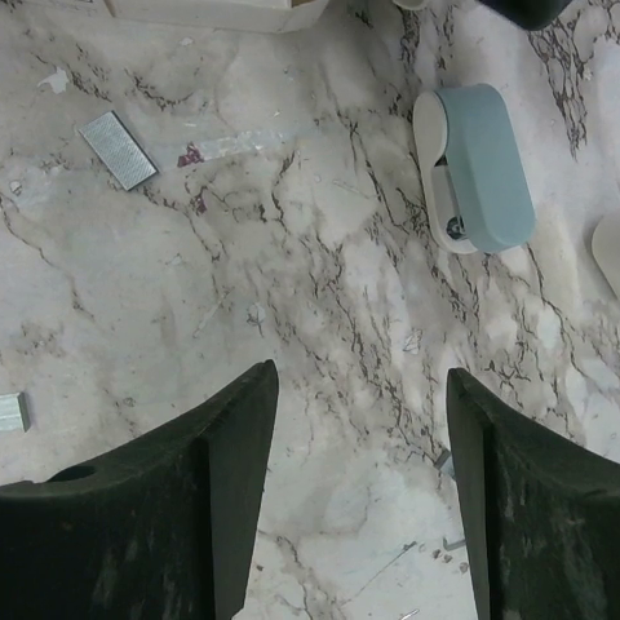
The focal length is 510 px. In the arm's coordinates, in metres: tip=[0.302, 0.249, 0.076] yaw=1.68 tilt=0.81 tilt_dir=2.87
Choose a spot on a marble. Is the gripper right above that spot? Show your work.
Marble: at (115, 304)
Going straight down, the gripper lands at: (310, 342)
Gap right in the image ≈ -0.070 m
Gap up in the image ≈ 0.020 m
Image right, in the arm's axes = (cos(yaw), sin(yaw)) = (cos(1.68), sin(1.68)) = (-0.109, 0.994)
Image up, in the arm's axes = (-sin(yaw), cos(yaw)) = (-0.994, -0.109)
Move = gap right · image right + gap up · image up = -0.070 · (-0.109, 0.994) + 0.020 · (-0.994, -0.109) = (-0.012, -0.072) m
Goal = tip + move = (0.302, 0.249) + (-0.012, -0.072) = (0.290, 0.177) m
Distance to move = √((-0.012)² + (-0.072)²) = 0.073 m
Lined up (within 0.02 m)? 0.073 ≥ 0.02, so no
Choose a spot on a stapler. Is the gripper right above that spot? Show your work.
Stapler: at (477, 199)
Going straight down, the gripper lands at: (310, 342)
Gap right in the image ≈ 0.053 m
Gap up in the image ≈ 0.056 m
Image right, in the arm's axes = (cos(yaw), sin(yaw)) = (cos(1.68), sin(1.68)) = (-0.109, 0.994)
Image up, in the arm's axes = (-sin(yaw), cos(yaw)) = (-0.994, -0.109)
Move = gap right · image right + gap up · image up = 0.053 · (-0.109, 0.994) + 0.056 · (-0.994, -0.109) = (-0.061, 0.047) m
Goal = tip + move = (0.302, 0.249) + (-0.061, 0.047) = (0.241, 0.296) m
Distance to move = √((-0.061)² + 0.047²) = 0.077 m
Lined up (within 0.02 m)? 0.077 ≥ 0.02, so no
